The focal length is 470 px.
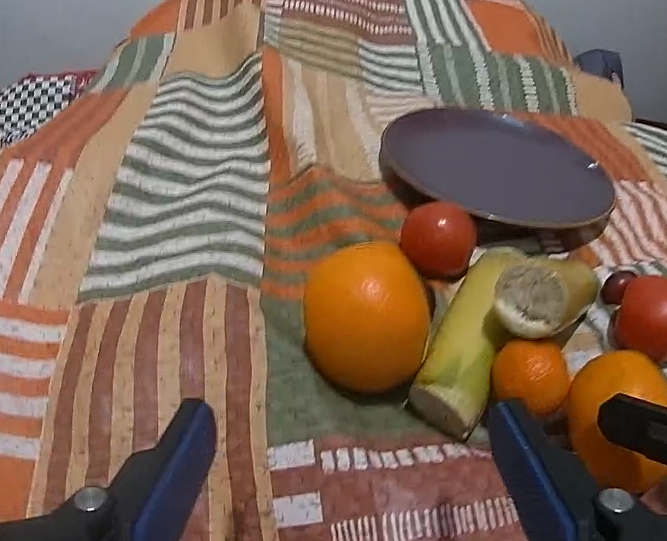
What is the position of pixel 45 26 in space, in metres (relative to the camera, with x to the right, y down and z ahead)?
(-0.896, -0.754, 1.098)

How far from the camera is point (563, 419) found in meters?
0.190

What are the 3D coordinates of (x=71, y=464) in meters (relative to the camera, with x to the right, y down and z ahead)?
(-0.125, 0.090, 0.182)

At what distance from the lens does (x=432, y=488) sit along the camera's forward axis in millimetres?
164

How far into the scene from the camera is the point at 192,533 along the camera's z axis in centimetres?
16.4

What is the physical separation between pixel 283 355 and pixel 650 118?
225.7 centimetres

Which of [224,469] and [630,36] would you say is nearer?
[224,469]

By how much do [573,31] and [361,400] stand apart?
1746mm

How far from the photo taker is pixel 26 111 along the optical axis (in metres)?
0.674

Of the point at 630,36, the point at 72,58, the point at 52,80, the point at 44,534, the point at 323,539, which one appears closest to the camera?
the point at 44,534

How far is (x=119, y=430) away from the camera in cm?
19.4

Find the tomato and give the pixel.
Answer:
(655, 319)

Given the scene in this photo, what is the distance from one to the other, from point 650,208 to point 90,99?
547mm

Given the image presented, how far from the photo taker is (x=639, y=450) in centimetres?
12.2

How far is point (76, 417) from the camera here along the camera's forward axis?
197 millimetres

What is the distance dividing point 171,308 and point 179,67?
1.083 feet

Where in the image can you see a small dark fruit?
(620, 285)

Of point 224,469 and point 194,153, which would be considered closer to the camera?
point 224,469

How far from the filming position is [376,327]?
0.190 m
